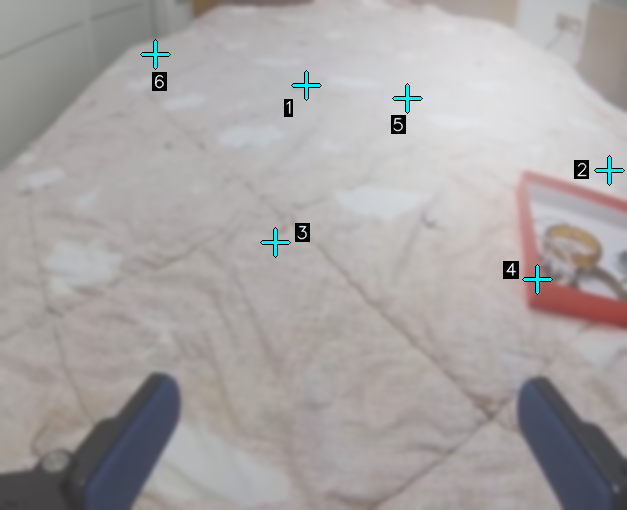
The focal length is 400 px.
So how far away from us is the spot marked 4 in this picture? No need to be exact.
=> 33 cm
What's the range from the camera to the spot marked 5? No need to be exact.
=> 76 cm
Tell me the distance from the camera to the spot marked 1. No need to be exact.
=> 81 cm
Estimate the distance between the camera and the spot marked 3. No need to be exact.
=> 40 cm
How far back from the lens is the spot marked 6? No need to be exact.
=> 107 cm
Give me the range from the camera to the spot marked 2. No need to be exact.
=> 55 cm
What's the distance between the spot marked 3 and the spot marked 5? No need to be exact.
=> 53 cm
